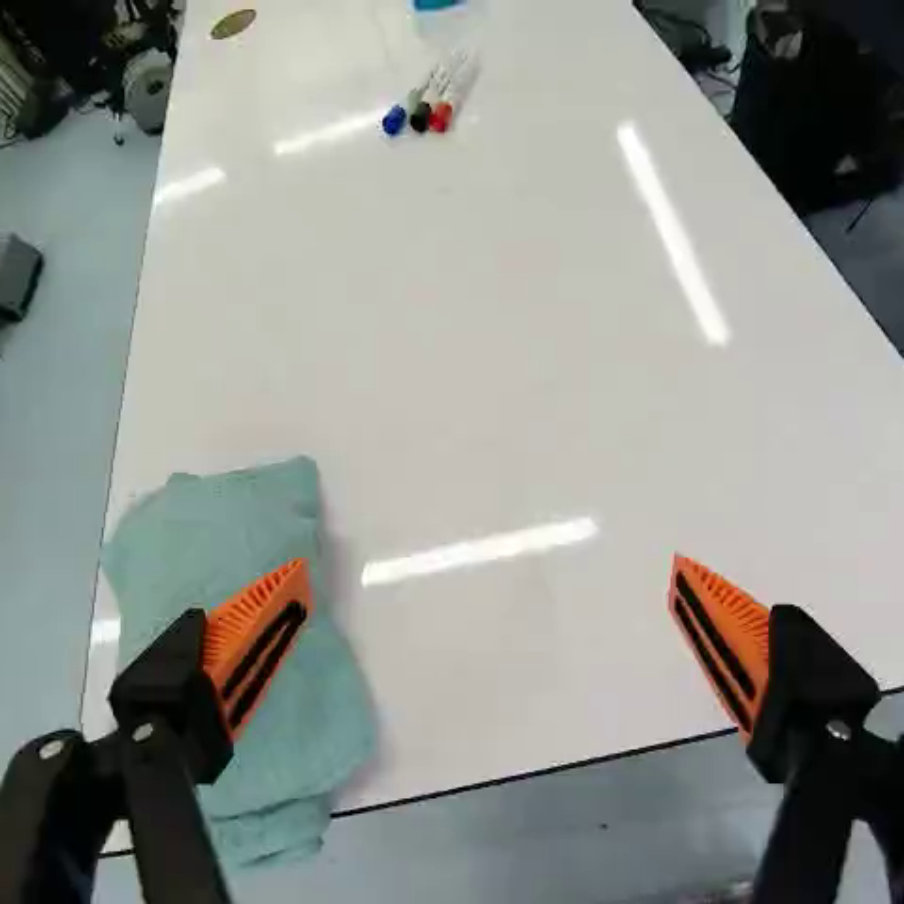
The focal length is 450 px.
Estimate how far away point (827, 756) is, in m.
0.10
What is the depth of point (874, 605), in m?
0.24
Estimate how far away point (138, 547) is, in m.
0.31
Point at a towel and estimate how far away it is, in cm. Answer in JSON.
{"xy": [264, 524], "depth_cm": 30.5}
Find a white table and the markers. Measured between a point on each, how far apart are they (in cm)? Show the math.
White table: at (526, 413), depth ~ 33.1 cm
Markers: at (430, 93), depth ~ 48.2 cm
Difference across the image ~ 37.6 cm
Depth difference = 48.2 - 33.1 = 15.1 cm
Straight-line distance = sqrt(difference across the image**2 + depth difference**2) = sqrt(37.6**2 + 15.1**2) = 40.5 cm
